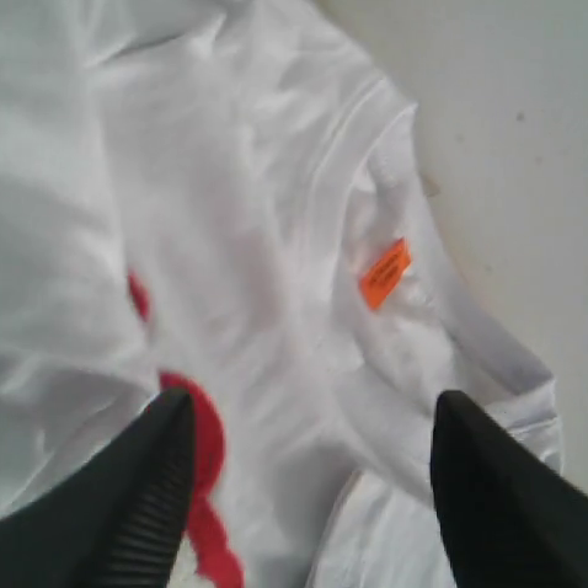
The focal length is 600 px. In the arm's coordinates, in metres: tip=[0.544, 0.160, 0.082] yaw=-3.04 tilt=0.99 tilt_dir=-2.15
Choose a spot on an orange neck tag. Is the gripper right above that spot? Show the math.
Orange neck tag: at (383, 277)
Going straight down, the gripper lands at: (126, 446)
Error right in the image ≈ 0.114 m
Error up in the image ≈ 0.080 m
Image right, in the arm's axes = (cos(yaw), sin(yaw)) = (cos(-3.04), sin(-3.04)) = (-0.995, -0.101)
Image up, in the arm's axes = (-sin(yaw), cos(yaw)) = (0.101, -0.995)
Move = error right * image right + error up * image up = 0.114 * (-0.995, -0.101) + 0.080 * (0.101, -0.995) = (-0.105, -0.091) m
Target = tip + move = (0.544, 0.160) + (-0.105, -0.091) = (0.439, 0.069) m
Length of the move = sqrt((-0.105)^2 + (-0.091)^2) = 0.139 m
Lined up (within 0.02 m)? 0.139 >= 0.02, so no
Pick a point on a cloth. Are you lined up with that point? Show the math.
Cloth: at (213, 148)
Going straight down, the gripper lands at: (126, 446)
Error right in the image ≈ 0.019 m
Error up in the image ≈ 0.105 m
Image right, in the arm's axes = (cos(yaw), sin(yaw)) = (cos(-3.04), sin(-3.04)) = (-0.995, -0.101)
Image up, in the arm's axes = (-sin(yaw), cos(yaw)) = (0.101, -0.995)
Move = error right * image right + error up * image up = 0.019 * (-0.995, -0.101) + 0.105 * (0.101, -0.995) = (-0.008, -0.106) m
Target = tip + move = (0.544, 0.160) + (-0.008, -0.106) = (0.536, 0.054) m
Length of the move = sqrt((-0.008)^2 + (-0.106)^2) = 0.106 m
Lined up (within 0.02 m)? 0.106 >= 0.02, so no
